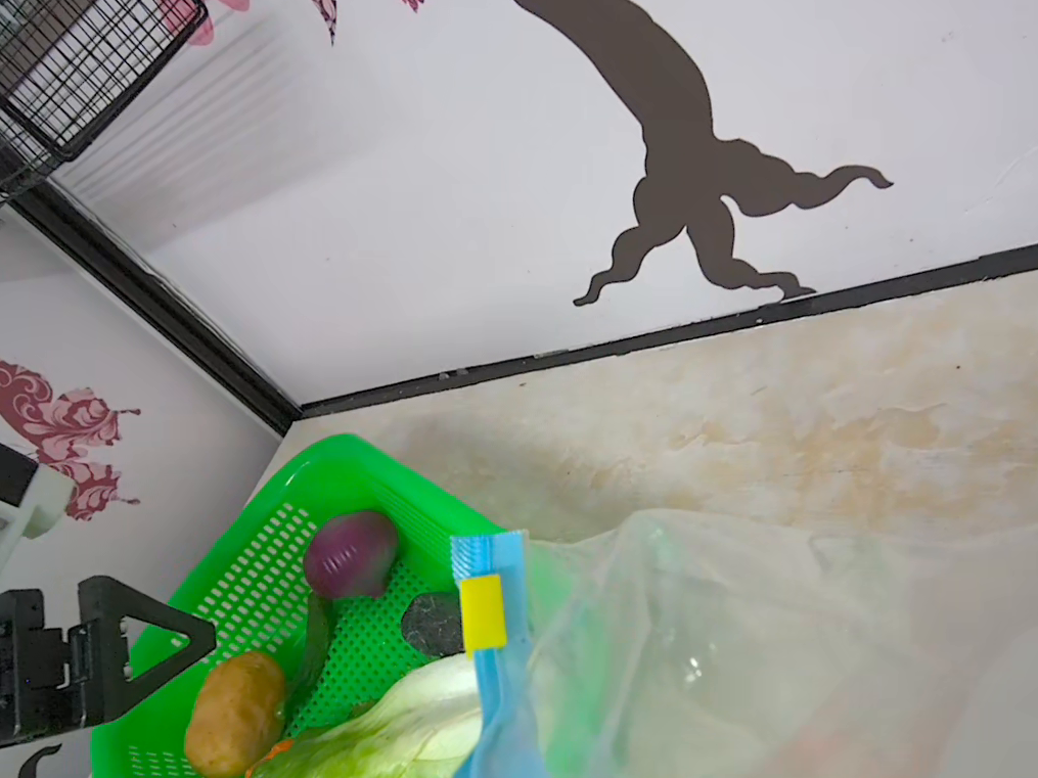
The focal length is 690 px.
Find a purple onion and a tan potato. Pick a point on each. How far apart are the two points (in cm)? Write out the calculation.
Purple onion: at (352, 552), depth ≈ 50.3 cm
Tan potato: at (242, 697), depth ≈ 48.2 cm
Difference in the image plane ≈ 11.7 cm
Depth difference = 50.3 − 48.2 = 2.1 cm
Total distance = √(difference in the image plane² + depth difference²) = √(11.7² + 2.1²) = 11.9 cm
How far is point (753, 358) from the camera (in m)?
0.48
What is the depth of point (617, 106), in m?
0.46
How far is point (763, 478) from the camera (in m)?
0.42
